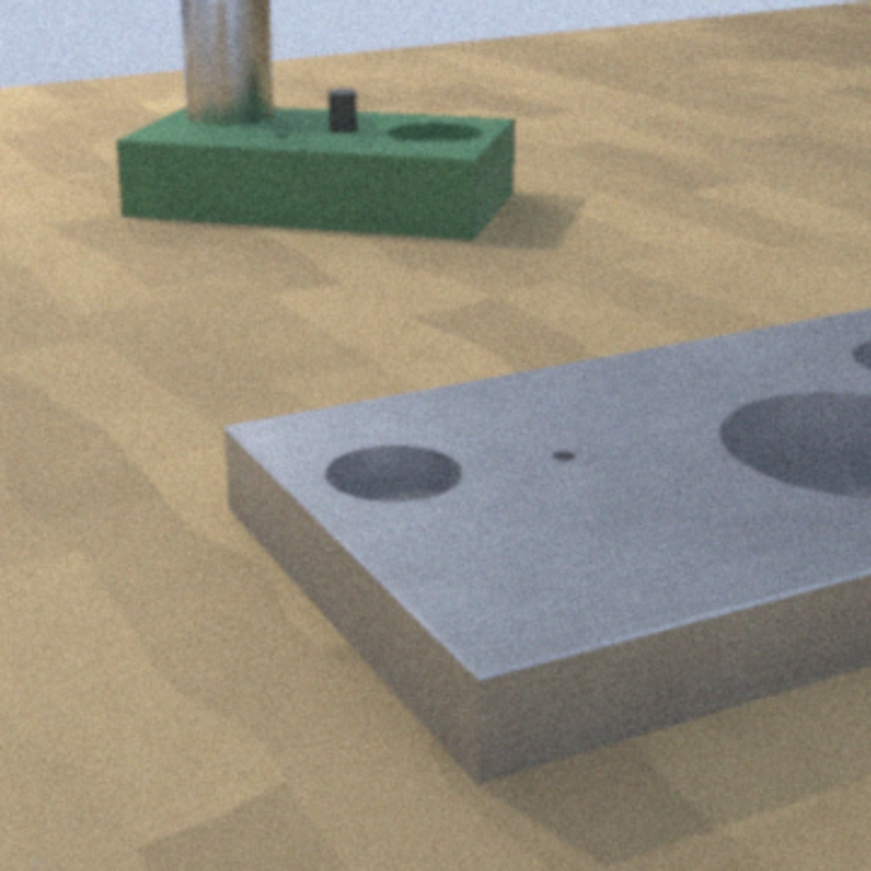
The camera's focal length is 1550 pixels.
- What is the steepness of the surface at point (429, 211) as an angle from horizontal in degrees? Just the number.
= 90
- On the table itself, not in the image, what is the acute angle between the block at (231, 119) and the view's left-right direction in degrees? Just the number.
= 14
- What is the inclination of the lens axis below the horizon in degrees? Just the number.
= 23
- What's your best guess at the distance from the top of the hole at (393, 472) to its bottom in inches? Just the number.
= 0.3
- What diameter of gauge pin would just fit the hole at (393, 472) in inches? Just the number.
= 1.0
